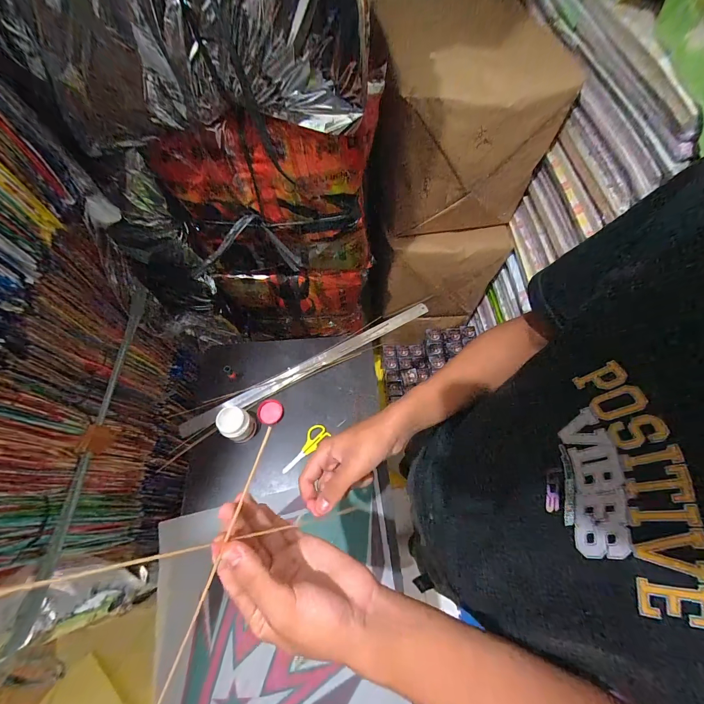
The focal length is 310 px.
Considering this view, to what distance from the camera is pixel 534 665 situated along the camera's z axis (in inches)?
9.94

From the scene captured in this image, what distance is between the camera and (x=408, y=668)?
0.23 meters

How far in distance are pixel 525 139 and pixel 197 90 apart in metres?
0.68

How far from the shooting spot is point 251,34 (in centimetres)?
35.7

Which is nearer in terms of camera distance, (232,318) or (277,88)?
(277,88)

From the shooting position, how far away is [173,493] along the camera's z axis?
0.73 meters

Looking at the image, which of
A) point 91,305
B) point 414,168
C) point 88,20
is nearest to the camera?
point 88,20

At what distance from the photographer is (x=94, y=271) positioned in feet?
1.79

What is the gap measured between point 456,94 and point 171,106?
70.4 cm

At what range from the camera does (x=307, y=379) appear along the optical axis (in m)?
0.70

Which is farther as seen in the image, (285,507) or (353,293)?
(353,293)

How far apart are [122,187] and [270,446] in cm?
60.9

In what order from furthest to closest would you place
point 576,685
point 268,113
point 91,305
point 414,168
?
point 414,168
point 91,305
point 268,113
point 576,685

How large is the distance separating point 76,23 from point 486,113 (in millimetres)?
655

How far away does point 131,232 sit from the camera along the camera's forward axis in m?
0.72

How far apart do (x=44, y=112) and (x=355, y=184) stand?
484mm

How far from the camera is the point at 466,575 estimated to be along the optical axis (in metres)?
0.34

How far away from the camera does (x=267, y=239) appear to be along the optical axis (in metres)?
0.67

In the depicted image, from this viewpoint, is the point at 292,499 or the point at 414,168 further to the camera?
the point at 414,168

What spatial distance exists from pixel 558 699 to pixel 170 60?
731 mm

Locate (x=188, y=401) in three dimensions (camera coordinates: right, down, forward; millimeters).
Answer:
(-413, 125, 786)

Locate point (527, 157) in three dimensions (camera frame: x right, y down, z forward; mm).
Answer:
(424, -470, 750)

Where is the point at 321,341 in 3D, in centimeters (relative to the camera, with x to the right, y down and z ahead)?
(-7.6, -2.5, 76.4)
